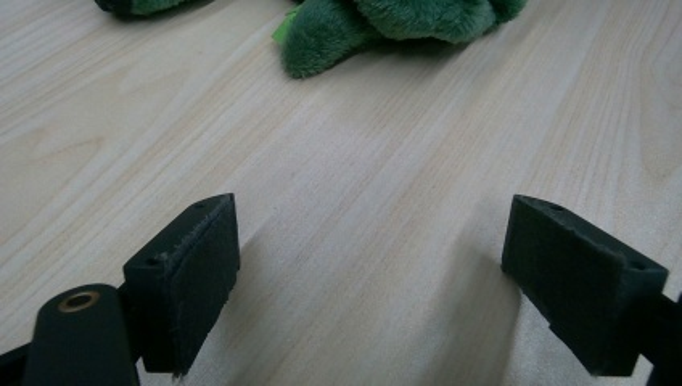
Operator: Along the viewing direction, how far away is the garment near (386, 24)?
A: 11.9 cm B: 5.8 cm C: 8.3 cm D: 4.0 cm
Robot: A
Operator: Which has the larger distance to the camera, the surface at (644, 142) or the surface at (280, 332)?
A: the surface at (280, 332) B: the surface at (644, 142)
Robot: B
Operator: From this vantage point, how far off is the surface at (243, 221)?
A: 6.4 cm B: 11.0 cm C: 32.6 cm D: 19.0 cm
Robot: B
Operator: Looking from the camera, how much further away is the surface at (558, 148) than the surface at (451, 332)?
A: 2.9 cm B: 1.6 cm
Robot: A
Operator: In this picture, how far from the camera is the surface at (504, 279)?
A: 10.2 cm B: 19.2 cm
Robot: A
